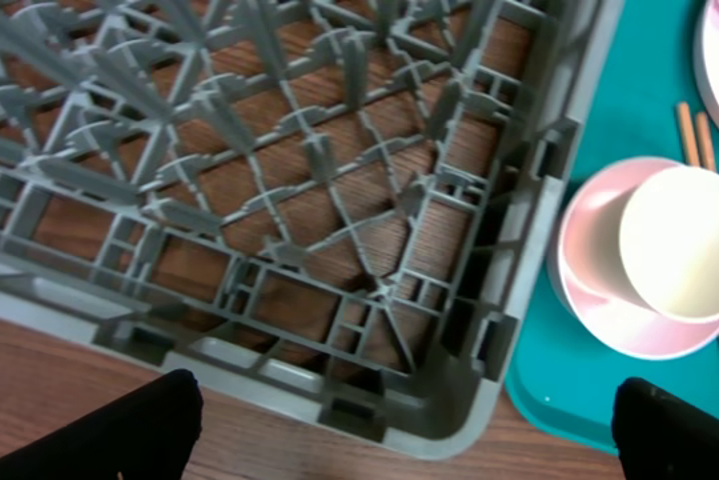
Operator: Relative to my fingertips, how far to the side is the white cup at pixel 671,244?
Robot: 0.13 m right
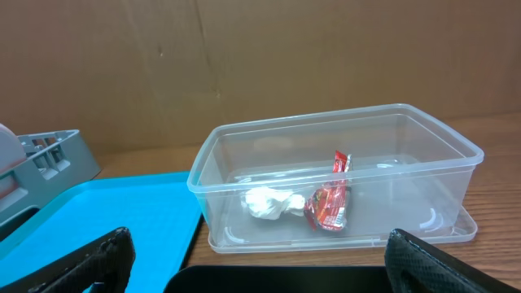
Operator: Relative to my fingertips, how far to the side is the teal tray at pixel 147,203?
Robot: 0.19 m left
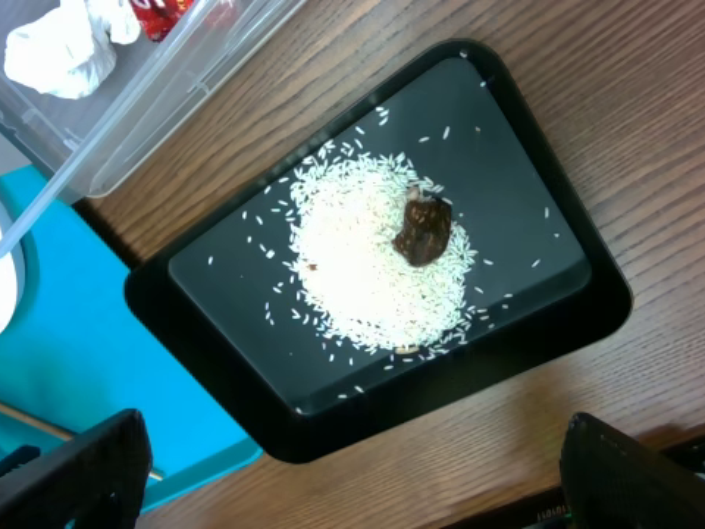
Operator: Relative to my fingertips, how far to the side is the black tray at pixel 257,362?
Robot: 0.08 m left
